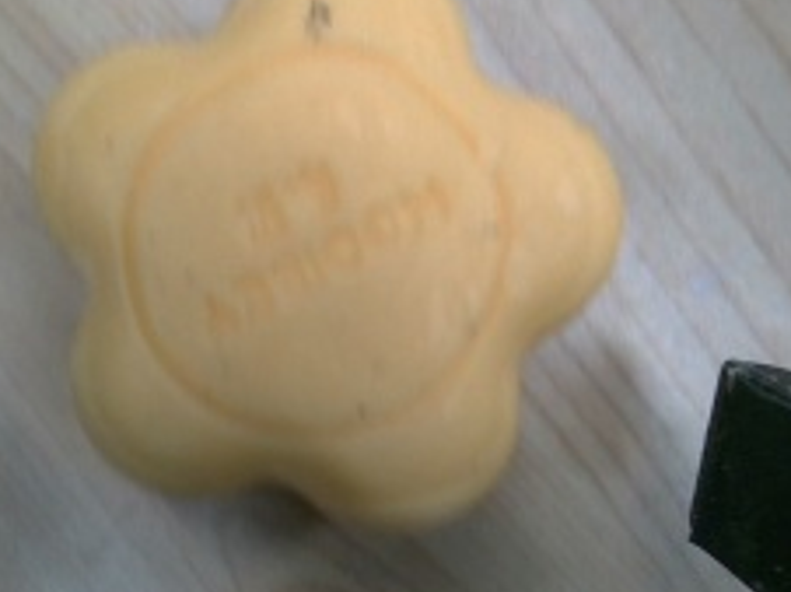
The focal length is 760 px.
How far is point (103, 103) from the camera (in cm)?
7.4
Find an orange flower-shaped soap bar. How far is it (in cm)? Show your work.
Pixel: (334, 215)
Edges: (116, 57), (506, 455)
Apparent size = sqrt((506 - 116)^2 + (455 - 57)^2) = 557 px
Actual size: about 5.5 cm
Depth = focal length * actual size / apparent size = 760 * 5.5 / 557 = 7.5 cm
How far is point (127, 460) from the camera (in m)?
0.079
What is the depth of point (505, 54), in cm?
10.7
